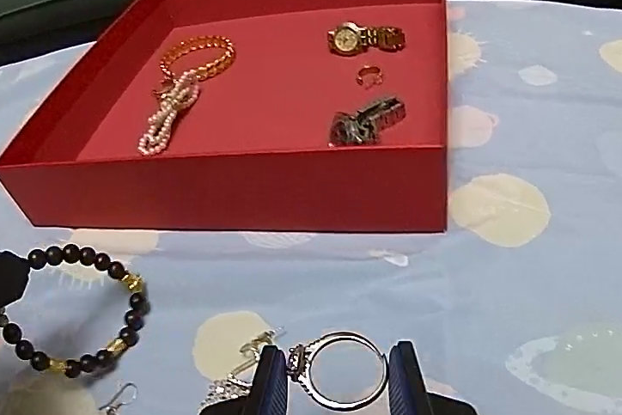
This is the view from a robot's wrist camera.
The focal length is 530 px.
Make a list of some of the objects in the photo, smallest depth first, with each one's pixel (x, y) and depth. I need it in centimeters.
- silver earring: [233, 385], 19.4 cm
- gold wristwatch: [349, 39], 34.1 cm

